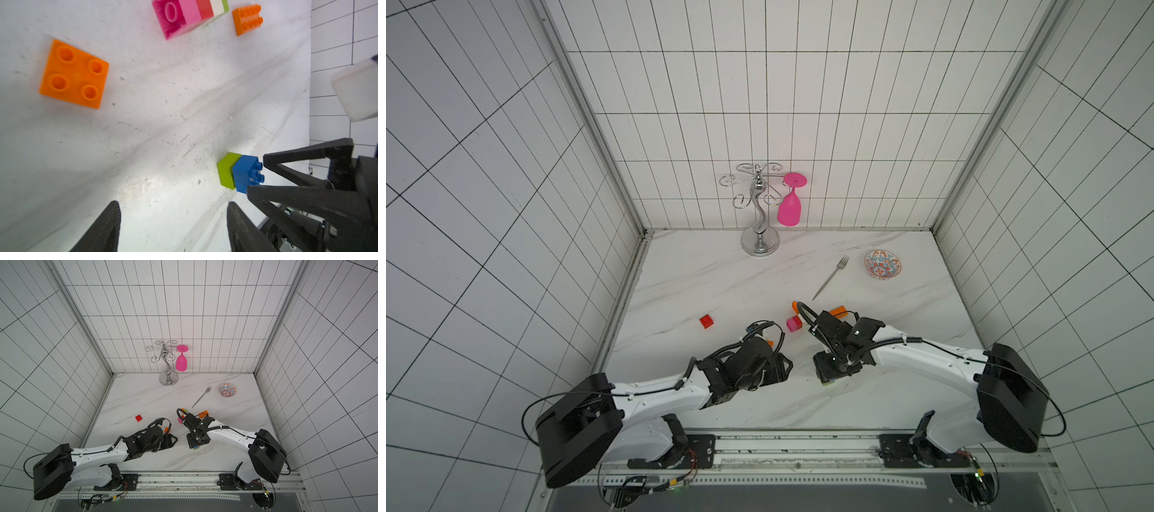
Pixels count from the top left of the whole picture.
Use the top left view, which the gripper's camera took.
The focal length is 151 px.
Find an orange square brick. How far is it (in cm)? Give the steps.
Pixel: (74, 74)
Edge pixels: (68, 102), (82, 50)
Apparent size = sqrt((82 - 68)^2 + (102 - 50)^2) = 54 px
Physical size ≈ 3.1 cm
Distance from the camera = focal length * physical size / apparent size = 151 * 3.1 / 54 = 8.7 cm
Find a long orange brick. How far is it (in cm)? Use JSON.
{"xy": [247, 19], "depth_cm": 21.7}
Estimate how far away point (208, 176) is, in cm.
18.7
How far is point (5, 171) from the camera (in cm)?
8.2
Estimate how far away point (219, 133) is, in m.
0.199
